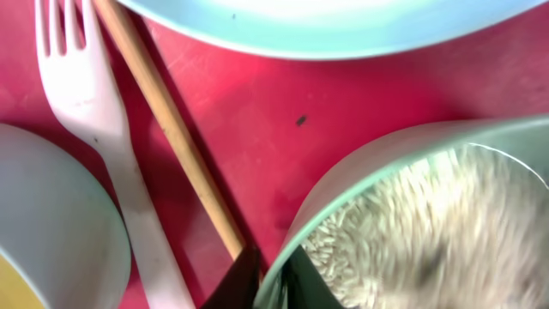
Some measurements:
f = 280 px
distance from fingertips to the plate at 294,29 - 7 cm
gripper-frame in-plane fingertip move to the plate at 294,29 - right by 1 cm, up by 7 cm
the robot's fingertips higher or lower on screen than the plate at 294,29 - lower
